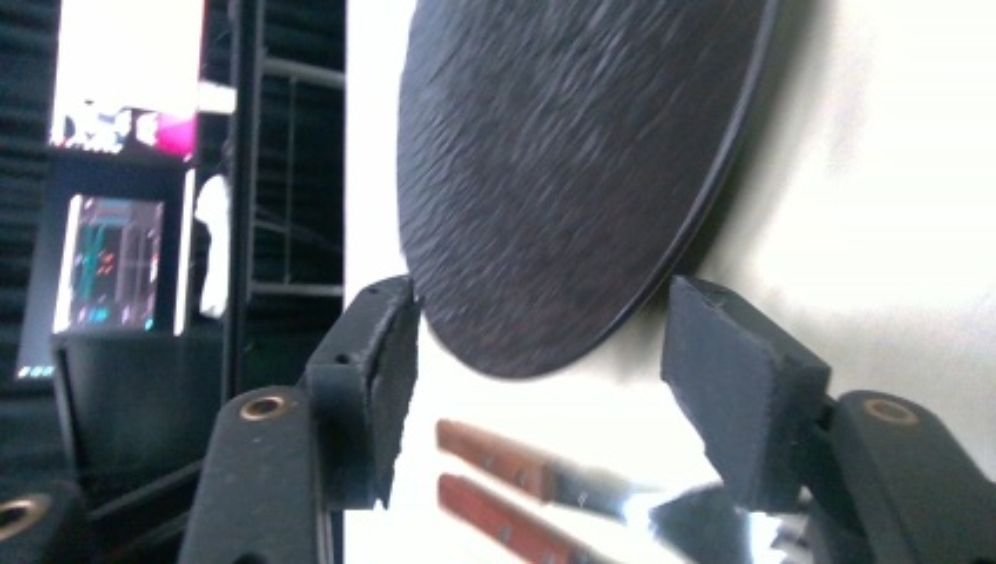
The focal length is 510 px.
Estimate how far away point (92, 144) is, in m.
1.448
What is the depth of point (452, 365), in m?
0.252
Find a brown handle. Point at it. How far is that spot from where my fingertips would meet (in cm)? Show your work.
Where the fingertips would meet: at (541, 316), depth ~ 11.4 cm
Brown handle: at (510, 461), depth ~ 19.7 cm
Forward = object depth - fingertip depth = 19.7 - 11.4 = 8.3 cm
Right of the fingertips ~ -0.5 cm
Down from the fingertips ~ 6.2 cm
Total distance = sqrt(forward**2 + right**2 + down**2) = sqrt(8.3**2 + (-0.5)**2 + 6.2**2) = 10.4 cm
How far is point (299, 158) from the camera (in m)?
1.859
